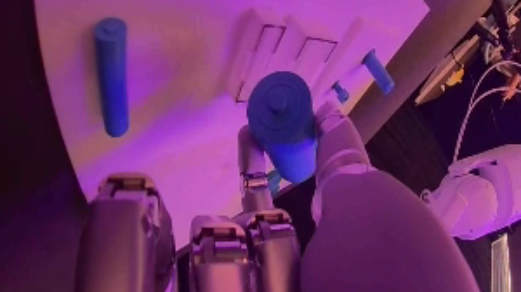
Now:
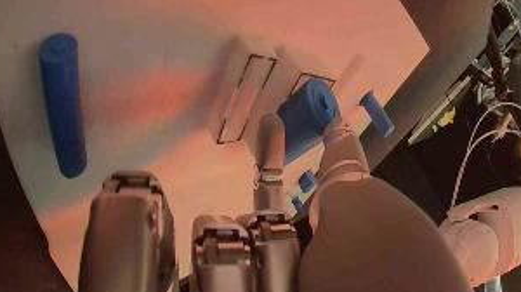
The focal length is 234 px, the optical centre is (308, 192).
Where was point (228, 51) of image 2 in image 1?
[244, 22]
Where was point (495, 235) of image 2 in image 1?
[494, 189]
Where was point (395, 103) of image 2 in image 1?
[397, 62]
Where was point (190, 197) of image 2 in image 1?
[212, 151]
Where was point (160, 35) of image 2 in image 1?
[190, 13]
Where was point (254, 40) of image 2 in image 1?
[266, 12]
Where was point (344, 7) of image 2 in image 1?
out of view
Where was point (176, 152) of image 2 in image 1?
[200, 112]
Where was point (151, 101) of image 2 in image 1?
[181, 68]
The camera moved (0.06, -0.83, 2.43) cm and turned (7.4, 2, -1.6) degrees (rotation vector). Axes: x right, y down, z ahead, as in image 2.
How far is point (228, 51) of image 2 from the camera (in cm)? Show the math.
In image 1: (244, 22)
Lens distortion: too large to triangulate
Depth by eye ≈ 10.8 cm
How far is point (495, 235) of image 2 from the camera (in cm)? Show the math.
In image 1: (494, 189)
Lens distortion: too large to triangulate
Depth by eye ≈ 29.1 cm
